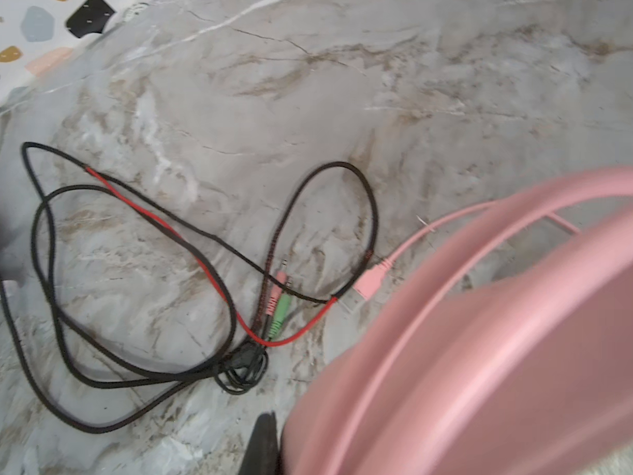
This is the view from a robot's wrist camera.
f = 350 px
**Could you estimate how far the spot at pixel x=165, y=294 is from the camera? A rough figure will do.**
approximately 12 inches

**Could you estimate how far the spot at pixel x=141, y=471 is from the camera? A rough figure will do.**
approximately 10 inches

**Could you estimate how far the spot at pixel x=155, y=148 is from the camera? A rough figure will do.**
approximately 13 inches

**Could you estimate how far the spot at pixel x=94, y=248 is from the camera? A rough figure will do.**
approximately 12 inches

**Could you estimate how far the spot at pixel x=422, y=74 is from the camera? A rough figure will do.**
approximately 13 inches

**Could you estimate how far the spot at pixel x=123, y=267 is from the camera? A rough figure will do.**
approximately 12 inches

